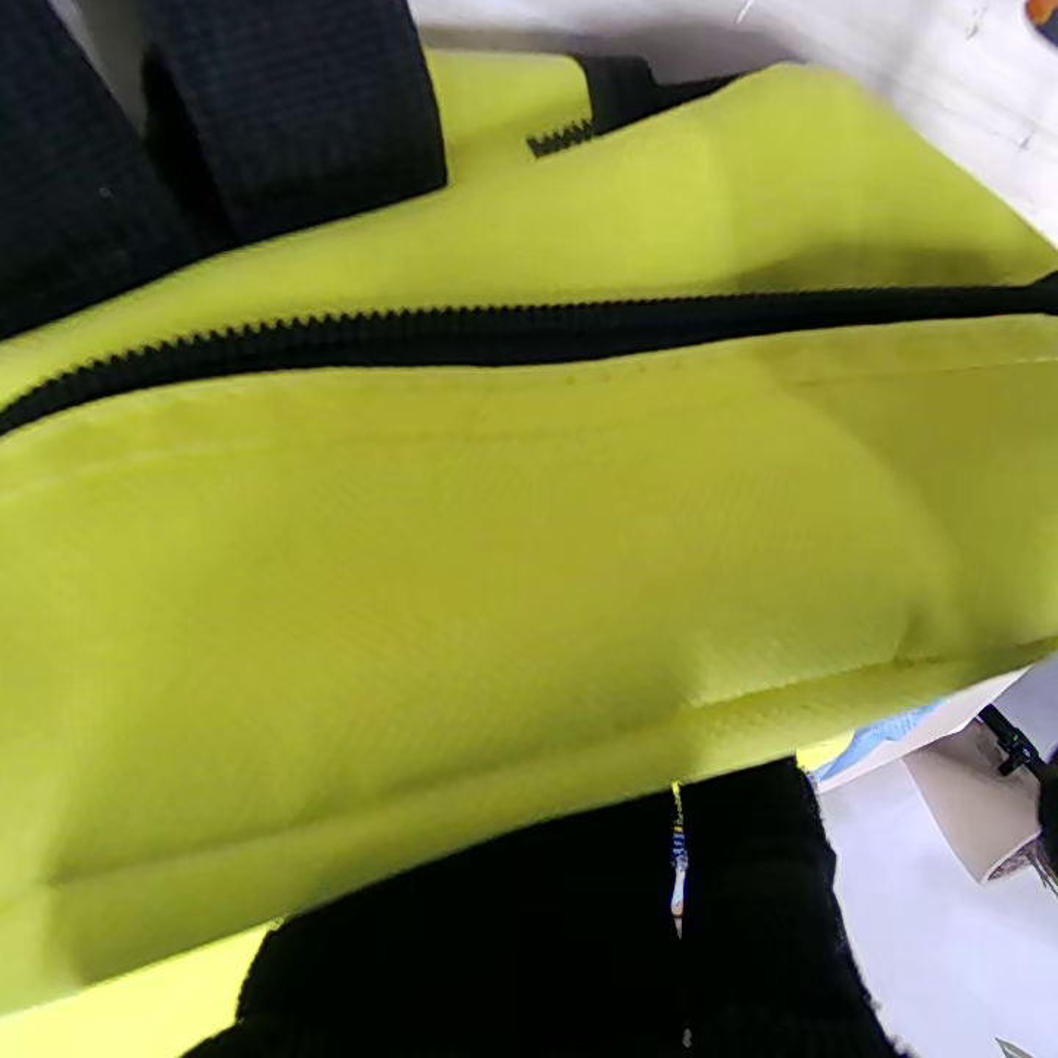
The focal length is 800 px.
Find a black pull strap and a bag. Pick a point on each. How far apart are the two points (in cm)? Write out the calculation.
Black pull strap: at (288, 78), depth ≈ 8.0 cm
Bag: at (406, 453), depth ≈ 8.3 cm
Difference across the image ≈ 3.9 cm
Depth difference = 8.3 − 8.0 = 0.3 cm
Straight-line distance = √(difference across the image² + depth difference²) = √(3.9² + 0.3²) = 3.9 cm
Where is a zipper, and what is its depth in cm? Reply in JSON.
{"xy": [512, 335], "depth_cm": 9.2}
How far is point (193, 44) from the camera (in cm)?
7.5
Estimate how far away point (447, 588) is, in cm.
8.2
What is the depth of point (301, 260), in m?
0.088
